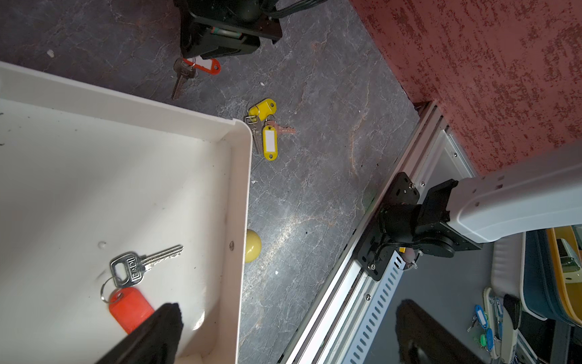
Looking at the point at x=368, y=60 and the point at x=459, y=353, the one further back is the point at x=368, y=60.
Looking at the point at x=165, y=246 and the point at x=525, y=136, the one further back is the point at x=525, y=136.
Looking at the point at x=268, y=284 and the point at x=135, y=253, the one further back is the point at x=268, y=284.
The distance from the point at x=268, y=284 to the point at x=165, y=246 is 0.163 m.
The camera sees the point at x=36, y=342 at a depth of 0.151 m.
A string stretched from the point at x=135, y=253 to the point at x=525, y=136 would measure 0.712 m.
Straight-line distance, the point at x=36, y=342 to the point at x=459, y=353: 0.247 m.
